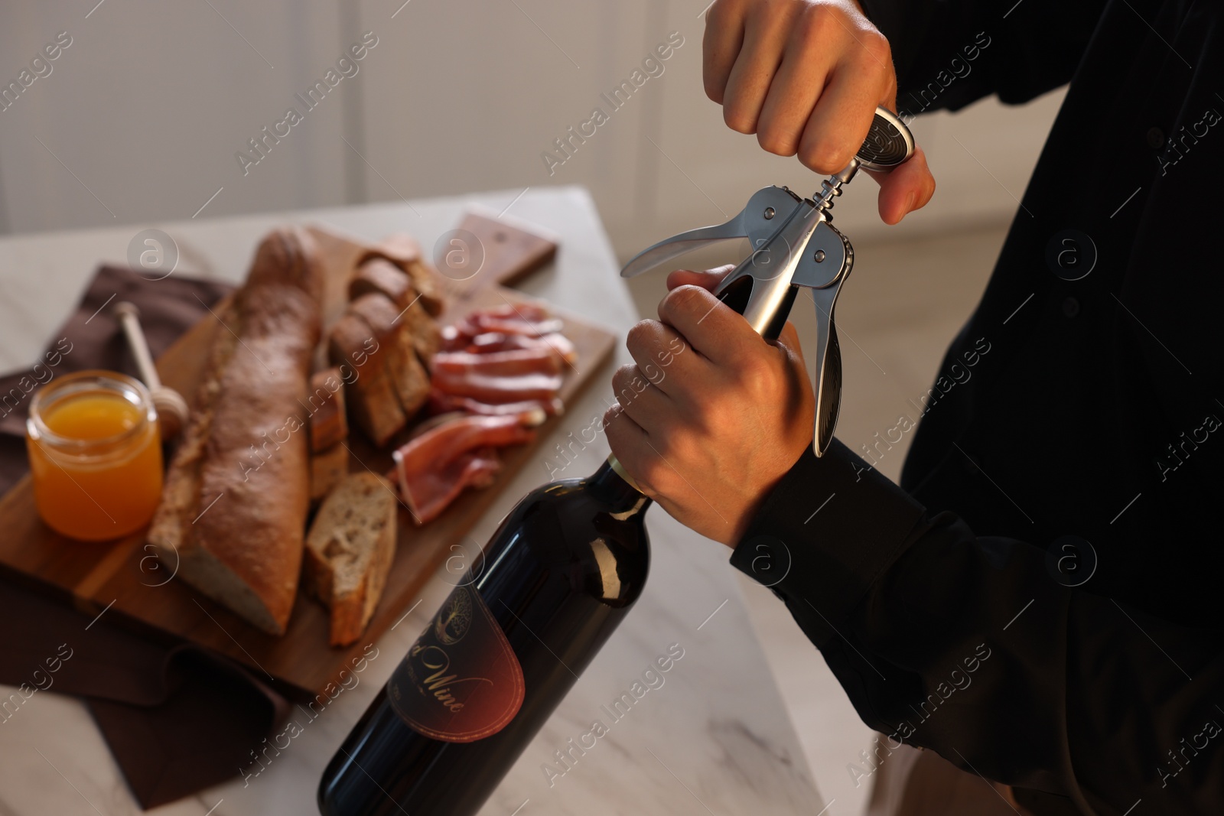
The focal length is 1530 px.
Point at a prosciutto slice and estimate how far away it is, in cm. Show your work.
Location: (453, 460)
Edges: (401, 493), (524, 417)
Span in pixels = √((524 - 401)² + (493 - 417)²) = 145 px
Actual span ≈ 9.5 cm
Depth = focal length · actual span / span in pixels = 1530 · 9.5 / 145 = 100.2 cm
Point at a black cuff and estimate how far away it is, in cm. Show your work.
Location: (826, 534)
Edges: (780, 596), (878, 471)
Span in pixels = √((878 - 780)² + (596 - 471)²) = 159 px
Actual span ≈ 7.7 cm
Depth = focal length · actual span / span in pixels = 1530 · 7.7 / 159 = 74.1 cm
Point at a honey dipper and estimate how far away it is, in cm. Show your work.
Location: (148, 375)
Edges: (120, 302), (177, 434)
Span in pixels = √((177 - 120)² + (434 - 302)²) = 144 px
Actual span ≈ 9.4 cm
Depth = focal length · actual span / span in pixels = 1530 · 9.4 / 144 = 99.9 cm
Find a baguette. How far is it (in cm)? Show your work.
Location: (249, 446)
Edges: (223, 603), (289, 229)
Span in pixels = √((289 - 223)² + (603 - 229)²) = 380 px
Actual span ≈ 23.6 cm
Depth = focal length · actual span / span in pixels = 1530 · 23.6 / 380 = 95.0 cm
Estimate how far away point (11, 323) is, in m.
1.082
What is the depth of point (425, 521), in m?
0.973
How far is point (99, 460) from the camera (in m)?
0.903
